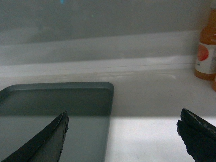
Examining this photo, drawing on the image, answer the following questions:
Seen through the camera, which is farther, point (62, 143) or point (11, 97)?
point (11, 97)

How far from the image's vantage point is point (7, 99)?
40.1cm

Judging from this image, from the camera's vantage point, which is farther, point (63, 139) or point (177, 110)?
point (177, 110)

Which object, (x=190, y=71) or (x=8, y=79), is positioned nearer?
(x=190, y=71)

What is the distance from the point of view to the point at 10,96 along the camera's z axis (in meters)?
0.414

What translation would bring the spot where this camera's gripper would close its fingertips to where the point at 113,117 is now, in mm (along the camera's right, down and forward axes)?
(-2, 54, 201)

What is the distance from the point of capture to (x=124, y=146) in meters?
0.240

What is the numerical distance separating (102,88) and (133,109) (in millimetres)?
115

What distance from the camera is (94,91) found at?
1.254 feet

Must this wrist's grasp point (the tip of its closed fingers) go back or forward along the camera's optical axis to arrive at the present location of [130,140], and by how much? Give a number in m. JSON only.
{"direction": "forward", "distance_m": 0.149}

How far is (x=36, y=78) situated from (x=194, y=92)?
509 millimetres

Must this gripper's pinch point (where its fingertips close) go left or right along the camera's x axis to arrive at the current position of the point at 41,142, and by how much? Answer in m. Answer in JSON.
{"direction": "left", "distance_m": 0.044}

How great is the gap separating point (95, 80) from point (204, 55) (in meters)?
0.313

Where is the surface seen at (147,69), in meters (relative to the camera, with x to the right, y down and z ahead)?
(0.127, -0.046, 0.461)

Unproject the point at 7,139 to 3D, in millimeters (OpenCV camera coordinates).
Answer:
(-210, 117, 277)

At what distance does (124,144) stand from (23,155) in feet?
0.689

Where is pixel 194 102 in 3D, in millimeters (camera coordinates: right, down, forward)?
(198, 45, 316)

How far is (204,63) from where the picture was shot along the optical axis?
35.5 cm

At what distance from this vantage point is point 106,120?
0.290 metres

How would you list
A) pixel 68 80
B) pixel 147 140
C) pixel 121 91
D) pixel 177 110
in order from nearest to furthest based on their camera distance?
pixel 147 140 < pixel 177 110 < pixel 121 91 < pixel 68 80

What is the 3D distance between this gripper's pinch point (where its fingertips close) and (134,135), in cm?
17.9

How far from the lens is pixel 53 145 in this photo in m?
0.077

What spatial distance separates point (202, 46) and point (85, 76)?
1.153ft

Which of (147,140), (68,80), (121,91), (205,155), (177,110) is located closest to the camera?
(205,155)

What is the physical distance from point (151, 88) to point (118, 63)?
0.475 feet

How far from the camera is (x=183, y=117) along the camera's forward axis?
0.091 metres

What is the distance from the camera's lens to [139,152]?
0.749 feet
